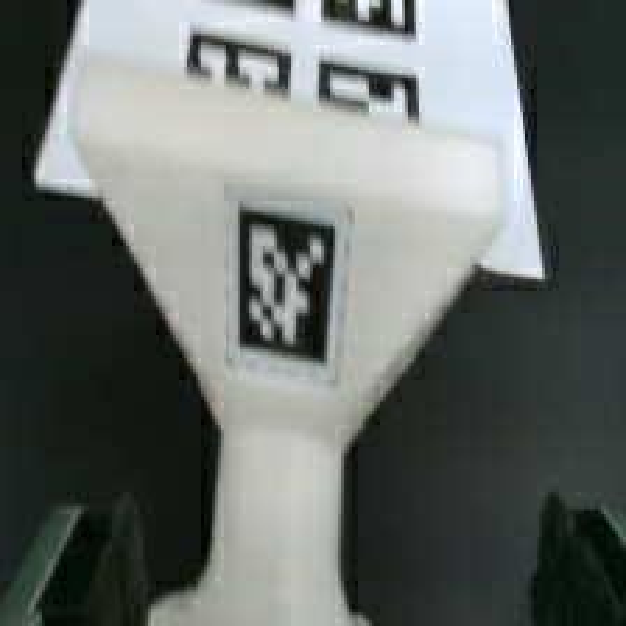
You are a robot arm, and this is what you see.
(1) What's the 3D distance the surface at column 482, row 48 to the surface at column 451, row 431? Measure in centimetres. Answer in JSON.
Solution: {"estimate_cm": 12.3}
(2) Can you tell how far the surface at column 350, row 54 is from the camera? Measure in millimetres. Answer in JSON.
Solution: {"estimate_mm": 221}
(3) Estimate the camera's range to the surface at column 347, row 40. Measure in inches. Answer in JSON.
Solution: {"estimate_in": 8.8}
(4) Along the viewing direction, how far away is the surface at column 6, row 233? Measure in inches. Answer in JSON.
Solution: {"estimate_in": 7.0}
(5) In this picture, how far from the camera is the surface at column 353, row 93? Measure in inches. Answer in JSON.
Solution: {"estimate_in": 8.4}
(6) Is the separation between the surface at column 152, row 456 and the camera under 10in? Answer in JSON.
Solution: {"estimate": true}
